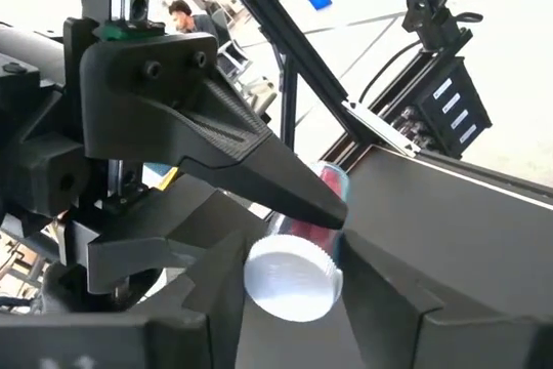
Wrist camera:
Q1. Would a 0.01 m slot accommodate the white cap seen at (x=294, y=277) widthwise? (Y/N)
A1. N

